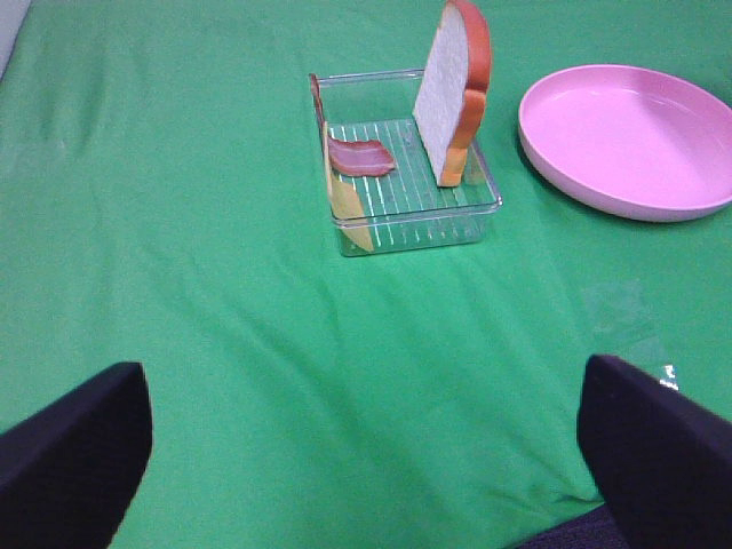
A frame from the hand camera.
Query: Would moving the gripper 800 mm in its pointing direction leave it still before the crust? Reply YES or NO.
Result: NO
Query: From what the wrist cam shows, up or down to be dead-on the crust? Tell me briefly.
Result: The answer is up.
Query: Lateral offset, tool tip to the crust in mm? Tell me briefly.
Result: About 91 mm right.
